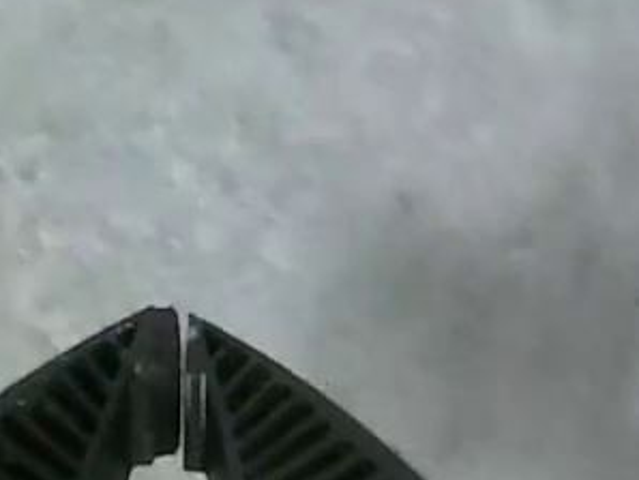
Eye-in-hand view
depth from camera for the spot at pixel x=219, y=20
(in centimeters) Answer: 19.8
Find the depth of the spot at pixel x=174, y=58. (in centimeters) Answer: 19.8
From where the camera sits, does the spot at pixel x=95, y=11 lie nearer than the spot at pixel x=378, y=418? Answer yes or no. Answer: Yes
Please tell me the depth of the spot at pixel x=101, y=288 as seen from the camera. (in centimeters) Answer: 20.6
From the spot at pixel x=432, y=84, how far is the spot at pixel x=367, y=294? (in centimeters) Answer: 4.9
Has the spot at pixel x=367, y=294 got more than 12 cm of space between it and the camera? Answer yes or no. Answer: Yes
